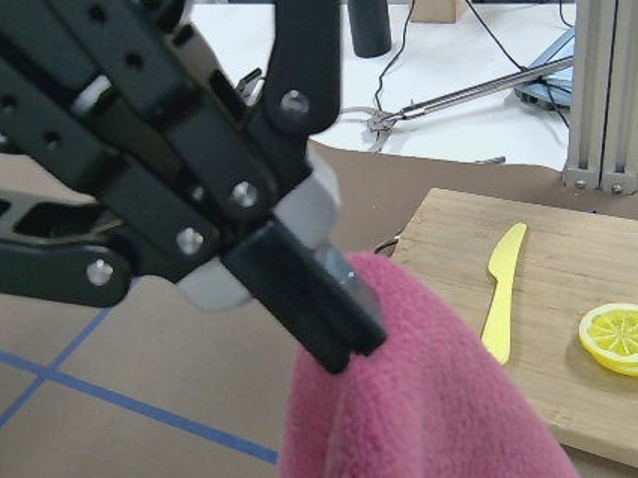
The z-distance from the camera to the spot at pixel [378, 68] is 124.8 centimeters.
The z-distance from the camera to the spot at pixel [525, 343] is 53.1 centimeters.
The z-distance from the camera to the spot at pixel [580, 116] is 64.2 centimeters.
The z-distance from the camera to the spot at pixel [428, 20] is 136.2 centimeters.
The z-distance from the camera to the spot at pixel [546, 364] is 51.3 centimeters.
